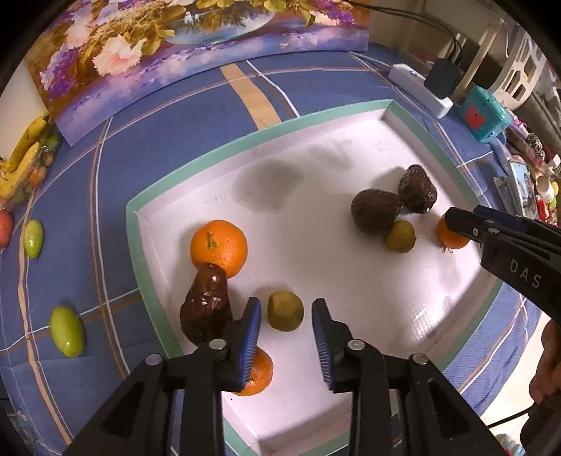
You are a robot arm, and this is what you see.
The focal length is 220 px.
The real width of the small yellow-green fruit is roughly 0.023 meters.
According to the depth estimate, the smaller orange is 0.108 meters from the camera.
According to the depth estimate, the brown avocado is 0.109 meters from the camera.
